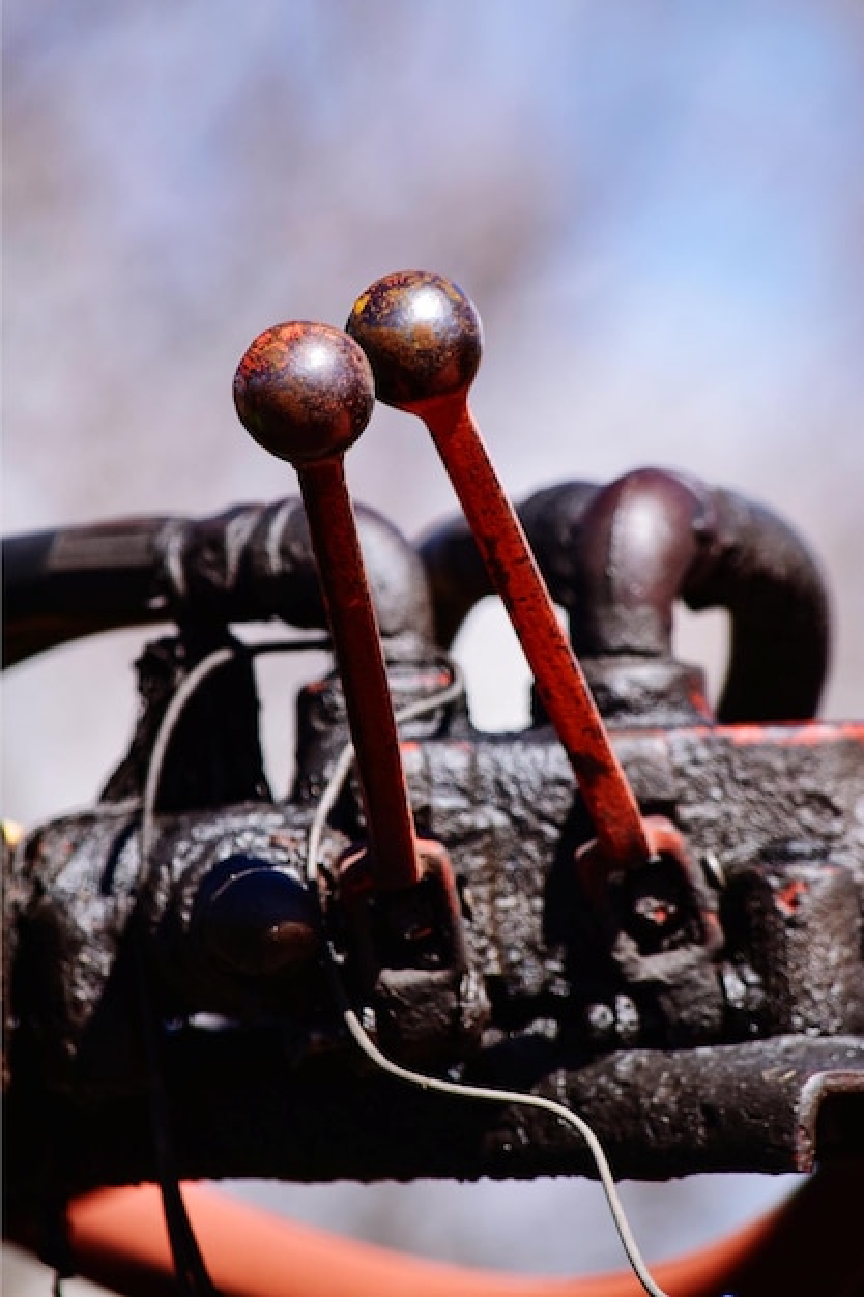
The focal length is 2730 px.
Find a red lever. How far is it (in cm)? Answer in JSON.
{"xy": [438, 392], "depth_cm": 67.5}
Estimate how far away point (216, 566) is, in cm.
92.6
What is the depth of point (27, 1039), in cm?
84.8
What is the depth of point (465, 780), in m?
0.829
